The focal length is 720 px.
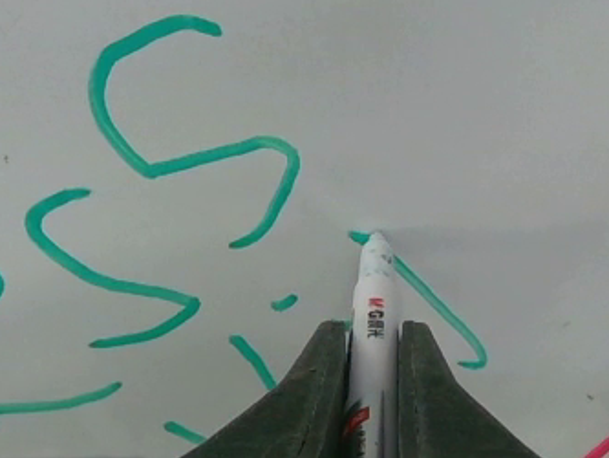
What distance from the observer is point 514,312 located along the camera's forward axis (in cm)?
20.7

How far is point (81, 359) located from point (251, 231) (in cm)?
5.1

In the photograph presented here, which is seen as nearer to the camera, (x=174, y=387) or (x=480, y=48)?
(x=480, y=48)

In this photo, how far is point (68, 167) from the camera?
15.4 cm

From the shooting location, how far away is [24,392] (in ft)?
0.59

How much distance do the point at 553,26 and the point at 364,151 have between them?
0.05 m

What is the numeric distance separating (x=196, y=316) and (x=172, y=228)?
0.083ft

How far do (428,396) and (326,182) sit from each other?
0.08m

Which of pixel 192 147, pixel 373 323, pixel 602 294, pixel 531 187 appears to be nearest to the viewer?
pixel 373 323

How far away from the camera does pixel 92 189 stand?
15.8 centimetres

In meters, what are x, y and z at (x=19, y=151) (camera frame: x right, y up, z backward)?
(-0.055, 0.015, -0.150)

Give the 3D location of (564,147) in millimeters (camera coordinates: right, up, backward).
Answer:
(68, 22, -182)

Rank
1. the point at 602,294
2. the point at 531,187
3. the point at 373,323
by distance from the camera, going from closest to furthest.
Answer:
the point at 373,323 < the point at 531,187 < the point at 602,294

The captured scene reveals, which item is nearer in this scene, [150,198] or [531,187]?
[150,198]

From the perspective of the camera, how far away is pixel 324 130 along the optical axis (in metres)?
0.16

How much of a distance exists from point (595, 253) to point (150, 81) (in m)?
0.13

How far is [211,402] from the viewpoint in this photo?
194mm

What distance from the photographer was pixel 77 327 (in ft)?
0.57

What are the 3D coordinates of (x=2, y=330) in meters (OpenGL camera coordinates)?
(-0.066, -0.023, -0.169)

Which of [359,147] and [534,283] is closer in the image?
[359,147]

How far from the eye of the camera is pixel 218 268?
174mm

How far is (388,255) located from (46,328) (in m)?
0.08

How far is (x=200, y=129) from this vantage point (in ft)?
0.51
